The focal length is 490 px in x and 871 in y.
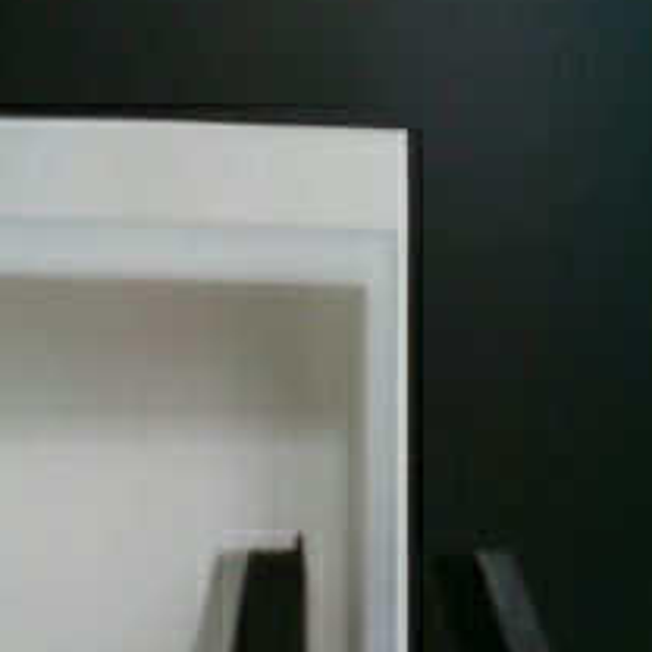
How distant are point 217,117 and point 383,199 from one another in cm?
6.6

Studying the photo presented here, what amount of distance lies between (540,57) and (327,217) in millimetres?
95

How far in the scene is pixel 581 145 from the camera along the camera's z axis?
0.622 ft

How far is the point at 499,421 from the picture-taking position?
19.0 cm

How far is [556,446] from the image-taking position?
7.55 inches

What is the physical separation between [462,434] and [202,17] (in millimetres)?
130

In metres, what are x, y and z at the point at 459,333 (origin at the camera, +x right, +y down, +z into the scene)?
(0.051, 0.002, 0.188)

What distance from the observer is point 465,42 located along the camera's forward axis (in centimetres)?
18.6

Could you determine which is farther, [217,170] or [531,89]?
[531,89]

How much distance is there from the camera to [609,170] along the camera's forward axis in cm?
19.0

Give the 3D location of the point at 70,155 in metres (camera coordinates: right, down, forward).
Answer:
(-0.076, -0.029, 0.148)

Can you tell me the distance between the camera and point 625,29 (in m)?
0.189

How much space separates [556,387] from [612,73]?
0.232 feet

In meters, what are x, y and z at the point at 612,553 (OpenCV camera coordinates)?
(0.112, 0.050, 0.194)

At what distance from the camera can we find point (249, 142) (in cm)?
15.4

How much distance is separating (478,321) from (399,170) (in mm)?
54

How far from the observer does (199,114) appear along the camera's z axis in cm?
18.0

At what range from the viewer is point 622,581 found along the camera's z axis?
7.66 inches

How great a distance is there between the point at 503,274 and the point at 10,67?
0.605 feet

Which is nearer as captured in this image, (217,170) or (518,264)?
(217,170)
